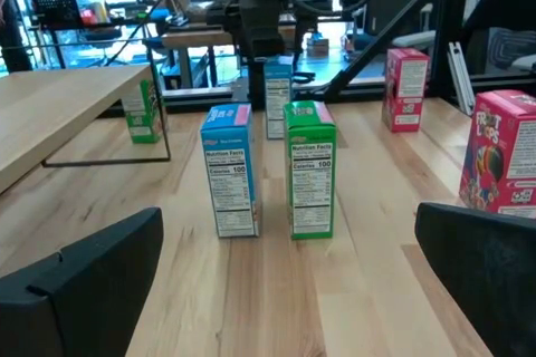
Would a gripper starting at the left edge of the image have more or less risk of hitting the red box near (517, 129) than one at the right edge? less
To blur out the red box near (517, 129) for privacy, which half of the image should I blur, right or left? right
